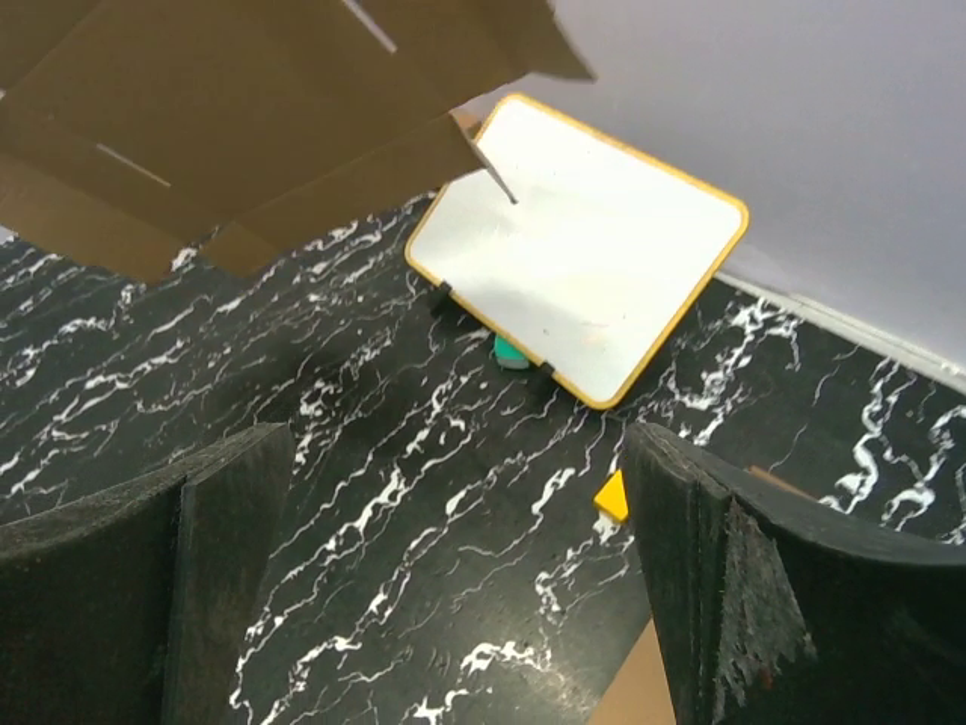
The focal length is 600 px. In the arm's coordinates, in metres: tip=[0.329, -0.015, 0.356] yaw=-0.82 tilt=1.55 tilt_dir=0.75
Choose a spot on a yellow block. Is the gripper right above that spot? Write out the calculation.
Yellow block: at (612, 502)
Where the gripper would land: (516, 689)
Gap right in the picture ≈ 0.086 m
Gap up in the picture ≈ 0.130 m
Picture right, in the arm's axes = (cos(yaw), sin(yaw)) = (cos(-0.82), sin(-0.82)) = (0.682, -0.731)
Picture up, in the arm's axes = (-sin(yaw), cos(yaw)) = (0.731, 0.682)
Move = gap right × picture right + gap up × picture up = 0.086 × (0.682, -0.731) + 0.130 × (0.731, 0.682) = (0.154, 0.026) m
Target = tip + move = (0.329, -0.015) + (0.154, 0.026) = (0.483, 0.011) m
Length of the move = √(0.154² + 0.026²) = 0.156 m
Lined up (within 0.02 m)? 0.156 ≥ 0.02, so no
